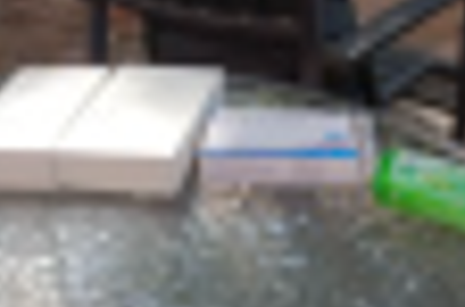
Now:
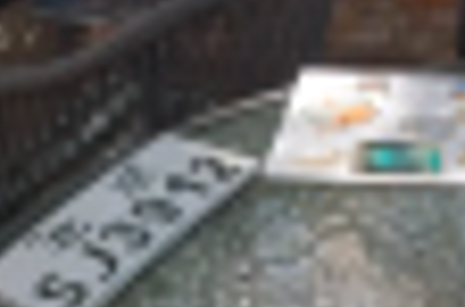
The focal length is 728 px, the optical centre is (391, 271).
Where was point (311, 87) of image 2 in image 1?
out of view
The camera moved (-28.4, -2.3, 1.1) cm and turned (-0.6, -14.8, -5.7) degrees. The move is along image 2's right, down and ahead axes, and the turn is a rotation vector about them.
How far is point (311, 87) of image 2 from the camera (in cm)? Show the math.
In image 1: out of view, so can't triangulate
Depth ≈ 53.9 cm
